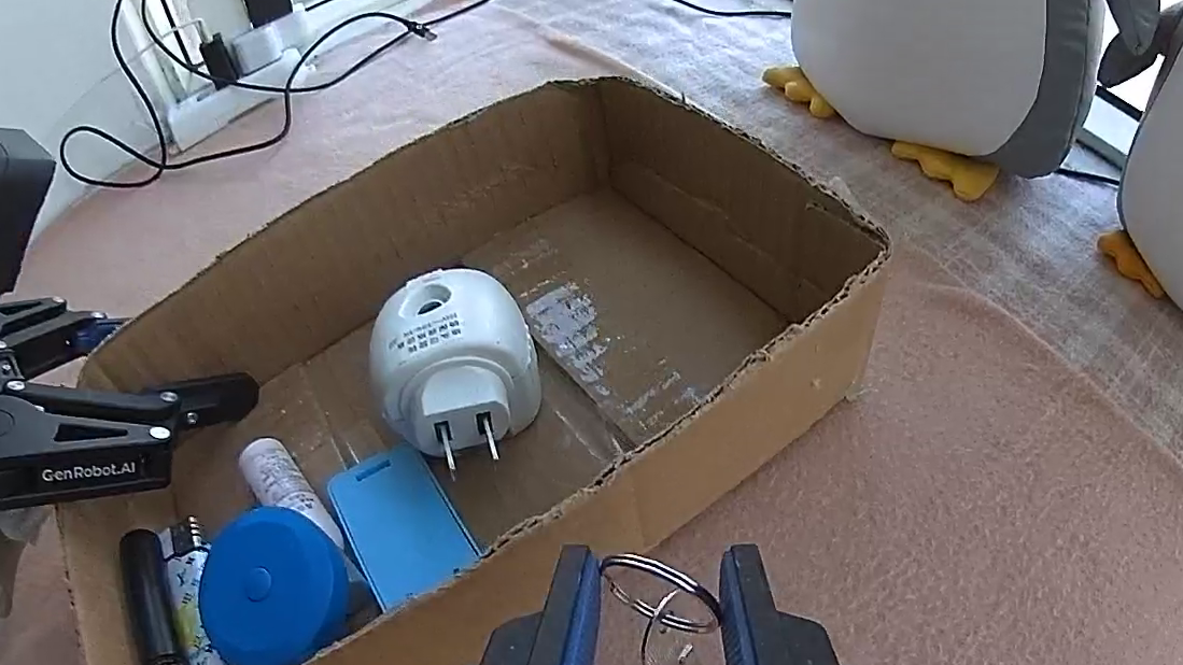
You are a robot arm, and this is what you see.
will need to grip the white plug, how wide is it
Use cm. Answer in JSON.

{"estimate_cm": 5.1}

the depth at the pink cloth in cm? Answer in JSON.

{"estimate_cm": 20.1}

